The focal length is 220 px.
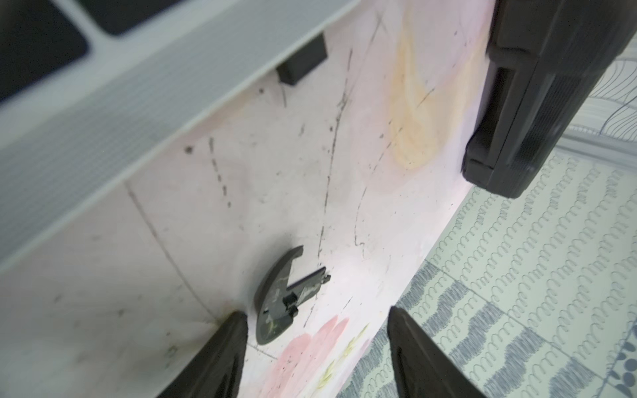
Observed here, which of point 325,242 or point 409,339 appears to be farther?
point 325,242

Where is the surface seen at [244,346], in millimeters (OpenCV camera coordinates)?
(-30, 59, 93)

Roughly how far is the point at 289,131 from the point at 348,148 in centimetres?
3.5

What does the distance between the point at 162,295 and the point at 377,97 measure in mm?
104

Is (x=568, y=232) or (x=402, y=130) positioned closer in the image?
(x=402, y=130)

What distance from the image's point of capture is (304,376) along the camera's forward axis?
202mm

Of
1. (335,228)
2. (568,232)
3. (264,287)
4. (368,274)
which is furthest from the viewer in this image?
(568,232)

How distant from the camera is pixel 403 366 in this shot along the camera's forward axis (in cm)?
8.1

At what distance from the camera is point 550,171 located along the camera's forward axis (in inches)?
17.58

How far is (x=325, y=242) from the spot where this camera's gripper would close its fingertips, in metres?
0.038

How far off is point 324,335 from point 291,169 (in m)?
0.163

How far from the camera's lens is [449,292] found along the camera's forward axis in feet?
1.422

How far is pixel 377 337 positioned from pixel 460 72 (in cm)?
46.5

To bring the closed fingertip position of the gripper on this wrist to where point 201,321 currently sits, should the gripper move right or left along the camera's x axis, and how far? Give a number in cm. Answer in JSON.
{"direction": "left", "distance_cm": 4.3}

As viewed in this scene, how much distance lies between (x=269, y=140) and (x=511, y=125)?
0.714 feet

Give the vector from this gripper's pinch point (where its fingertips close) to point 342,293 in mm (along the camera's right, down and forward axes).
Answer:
(21, 22, 81)

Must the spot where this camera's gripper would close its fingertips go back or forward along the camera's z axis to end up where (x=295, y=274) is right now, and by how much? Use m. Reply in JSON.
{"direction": "forward", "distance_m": 0.019}

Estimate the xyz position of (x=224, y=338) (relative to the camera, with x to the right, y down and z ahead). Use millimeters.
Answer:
(-31, 46, 76)

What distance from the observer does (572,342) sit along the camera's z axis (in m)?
0.343

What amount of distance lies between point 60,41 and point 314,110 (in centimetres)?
5.8

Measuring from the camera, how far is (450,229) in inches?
18.84

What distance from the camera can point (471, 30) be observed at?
13.3 cm

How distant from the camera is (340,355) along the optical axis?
0.864ft

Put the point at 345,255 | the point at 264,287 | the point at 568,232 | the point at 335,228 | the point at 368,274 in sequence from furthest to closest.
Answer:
the point at 568,232 → the point at 368,274 → the point at 345,255 → the point at 335,228 → the point at 264,287

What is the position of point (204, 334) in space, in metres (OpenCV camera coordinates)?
(-0.043, 0.051, 0.087)

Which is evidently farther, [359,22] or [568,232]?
[568,232]

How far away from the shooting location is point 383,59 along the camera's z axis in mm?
89
